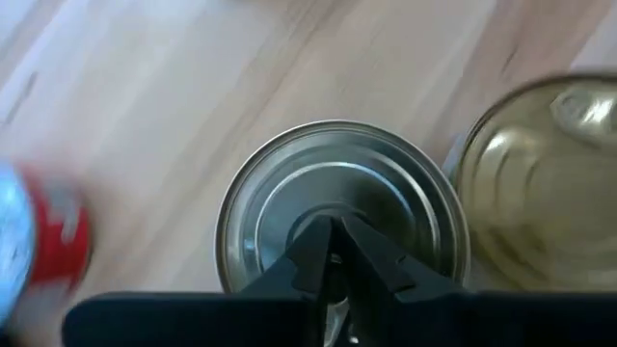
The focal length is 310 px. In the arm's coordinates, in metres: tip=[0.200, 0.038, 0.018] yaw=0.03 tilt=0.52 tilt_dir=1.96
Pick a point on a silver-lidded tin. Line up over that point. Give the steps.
Silver-lidded tin: at (337, 206)
Where the gripper would land: (347, 228)
Error right in the image ~ -0.002 m
Error up in the image ~ 0.009 m
Image right, in the arm's axes = (cos(yaw), sin(yaw)) = (cos(0.03), sin(0.03)) = (1.000, 0.030)
Image up, in the arm's axes = (-sin(yaw), cos(yaw)) = (-0.030, 1.000)
Move = error right * image right + error up * image up = -0.002 * (1.000, 0.030) + 0.009 * (-0.030, 1.000) = (-0.002, 0.009) m
New position = tip + move = (0.200, 0.038) + (-0.002, 0.009) = (0.198, 0.047) m
Distance to move = sqrt((-0.002)**2 + 0.009**2) = 0.009 m
Lined up already (within 0.02 m)? 0.009 < 0.02, so yes
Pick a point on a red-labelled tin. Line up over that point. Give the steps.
Red-labelled tin: at (39, 242)
Where the gripper would land: (347, 228)
Error right in the image ~ -0.140 m
Error up in the image ~ -0.006 m
Image right, in the arm's axes = (cos(yaw), sin(yaw)) = (cos(0.03), sin(0.03)) = (1.000, 0.030)
Image up, in the arm's axes = (-sin(yaw), cos(yaw)) = (-0.030, 1.000)
Move = error right * image right + error up * image up = -0.140 * (1.000, 0.030) + (-0.006) * (-0.030, 1.000) = (-0.140, -0.010) m
New position = tip + move = (0.200, 0.038) + (-0.140, -0.010) = (0.060, 0.028) m
Distance to move = sqrt((-0.140)**2 + (-0.010)**2) = 0.140 m
Lined up already (within 0.02 m)? 0.140 >= 0.02, so no
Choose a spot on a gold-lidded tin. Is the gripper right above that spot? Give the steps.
Gold-lidded tin: at (549, 183)
Where the gripper would land: (347, 228)
Error right in the image ~ 0.083 m
Error up in the image ~ 0.018 m
Image right, in the arm's axes = (cos(yaw), sin(yaw)) = (cos(0.03), sin(0.03)) = (1.000, 0.030)
Image up, in the arm's axes = (-sin(yaw), cos(yaw)) = (-0.030, 1.000)
Move = error right * image right + error up * image up = 0.083 * (1.000, 0.030) + 0.018 * (-0.030, 1.000) = (0.082, 0.020) m
New position = tip + move = (0.200, 0.038) + (0.082, 0.020) = (0.282, 0.058) m
Distance to move = sqrt(0.082**2 + 0.020**2) = 0.084 m
Lined up (within 0.02 m)? 0.084 >= 0.02, so no
